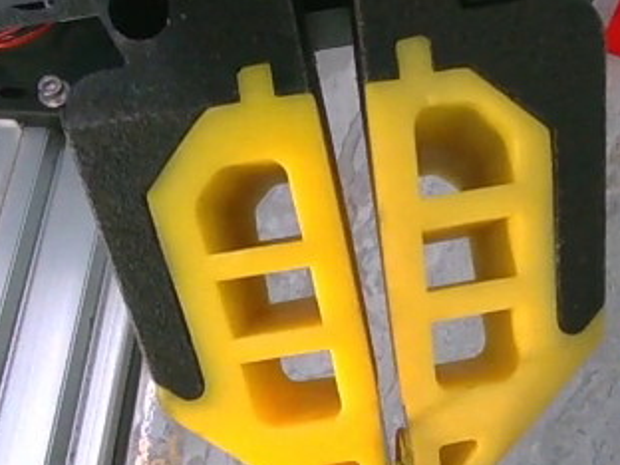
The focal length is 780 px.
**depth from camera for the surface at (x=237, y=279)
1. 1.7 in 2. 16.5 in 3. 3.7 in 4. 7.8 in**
3

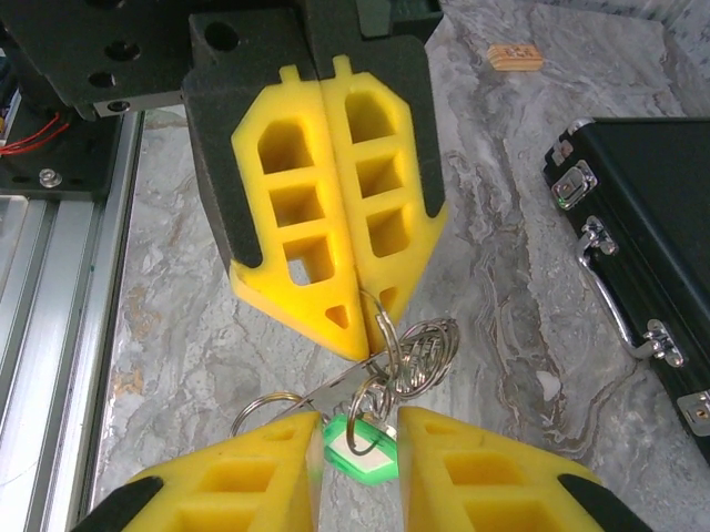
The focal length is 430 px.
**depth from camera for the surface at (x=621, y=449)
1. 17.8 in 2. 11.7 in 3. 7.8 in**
2

